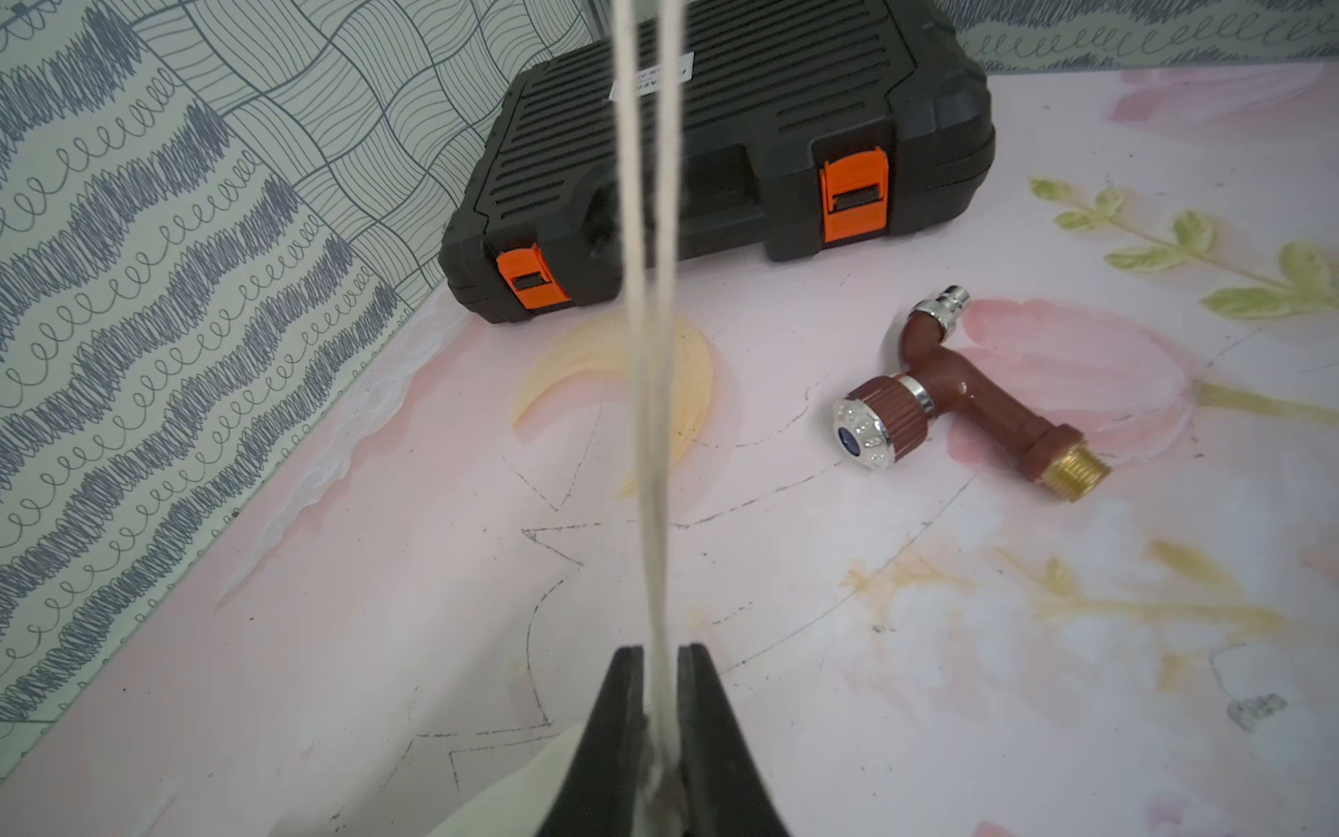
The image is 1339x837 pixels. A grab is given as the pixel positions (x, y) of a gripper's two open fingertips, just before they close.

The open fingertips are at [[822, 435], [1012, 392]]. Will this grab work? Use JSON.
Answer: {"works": true}

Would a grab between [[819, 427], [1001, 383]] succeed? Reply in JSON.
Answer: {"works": true}

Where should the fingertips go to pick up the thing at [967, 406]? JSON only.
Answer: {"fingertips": [[819, 439], [1002, 383]]}

